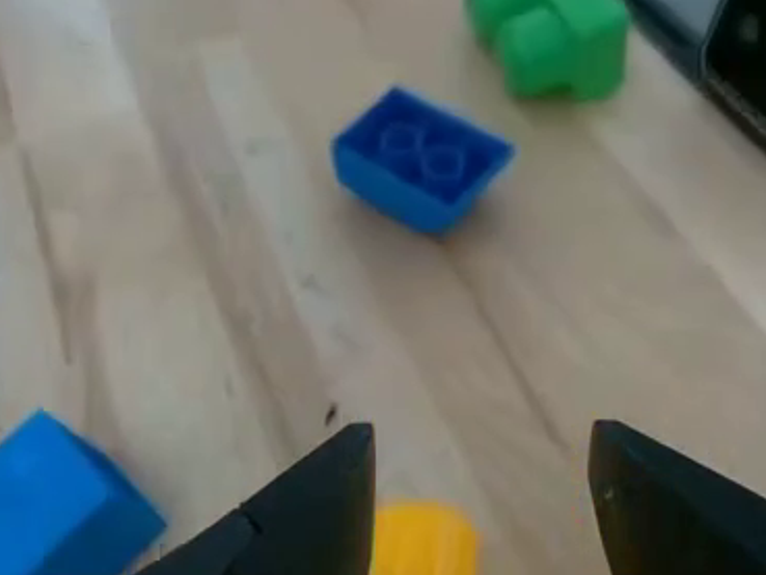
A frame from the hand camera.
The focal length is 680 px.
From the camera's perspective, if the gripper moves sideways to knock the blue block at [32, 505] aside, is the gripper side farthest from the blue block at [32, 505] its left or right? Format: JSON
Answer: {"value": "right"}
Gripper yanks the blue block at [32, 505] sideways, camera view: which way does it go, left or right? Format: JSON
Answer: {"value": "right"}
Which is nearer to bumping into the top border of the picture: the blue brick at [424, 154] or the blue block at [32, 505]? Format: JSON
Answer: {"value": "the blue brick"}
